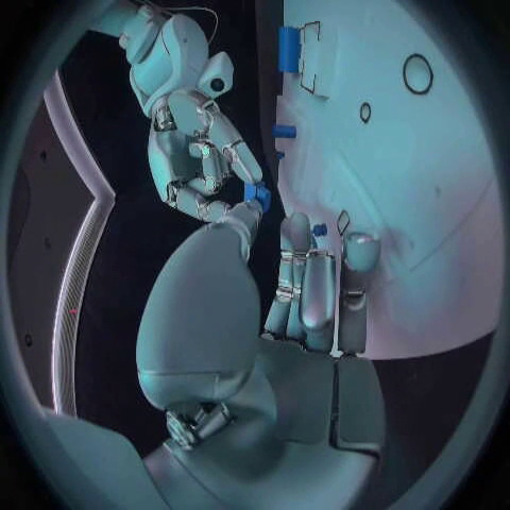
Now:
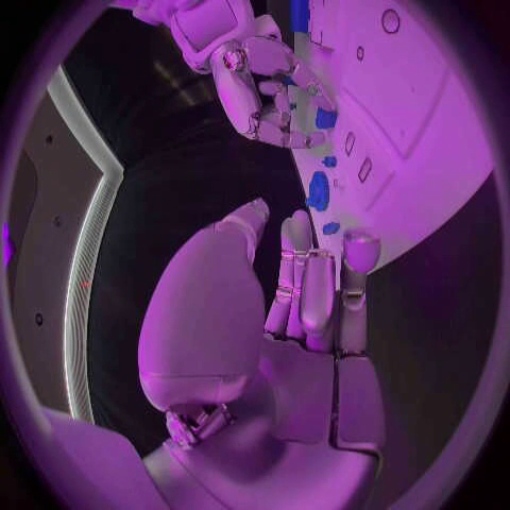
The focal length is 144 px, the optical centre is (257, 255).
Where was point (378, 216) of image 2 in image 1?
[371, 314]
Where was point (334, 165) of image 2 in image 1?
[324, 235]
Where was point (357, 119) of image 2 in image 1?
[355, 194]
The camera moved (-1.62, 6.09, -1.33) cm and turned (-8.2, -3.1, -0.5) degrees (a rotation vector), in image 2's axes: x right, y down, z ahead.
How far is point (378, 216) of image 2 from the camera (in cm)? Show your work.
In image 1: (371, 314)
Lens distortion: too large to triangulate
Depth ≈ 11.3 cm
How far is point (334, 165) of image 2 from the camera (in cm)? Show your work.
In image 1: (324, 235)
Lens distortion: too large to triangulate
Depth ≈ 17.7 cm
